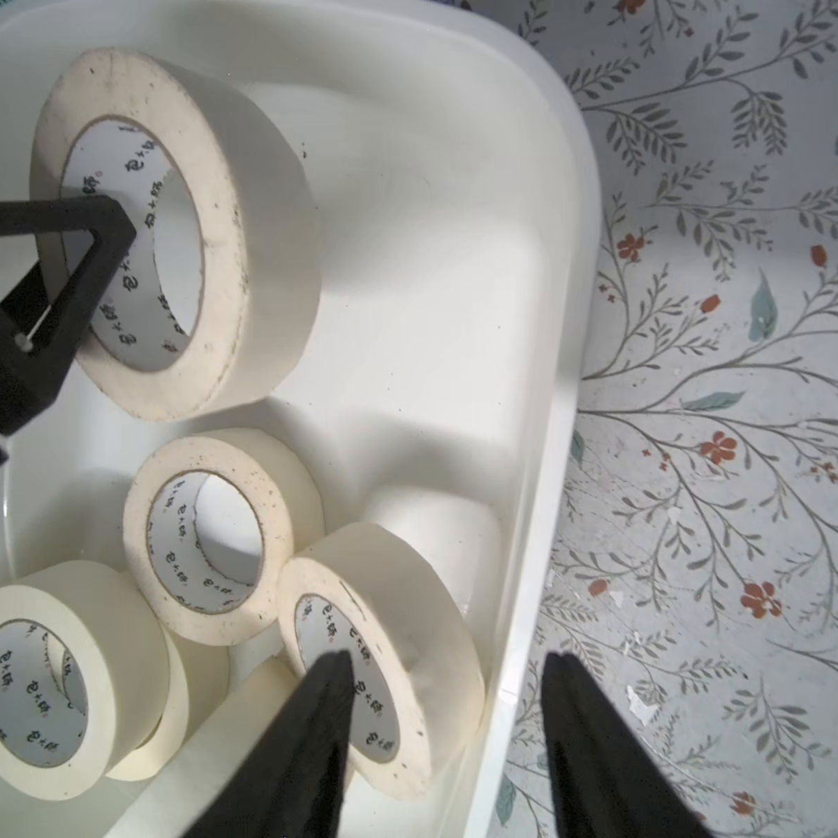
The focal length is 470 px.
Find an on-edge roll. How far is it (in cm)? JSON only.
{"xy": [50, 743], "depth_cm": 27.4}
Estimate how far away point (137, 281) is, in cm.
20.5
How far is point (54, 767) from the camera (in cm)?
25.9
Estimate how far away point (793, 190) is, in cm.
22.7
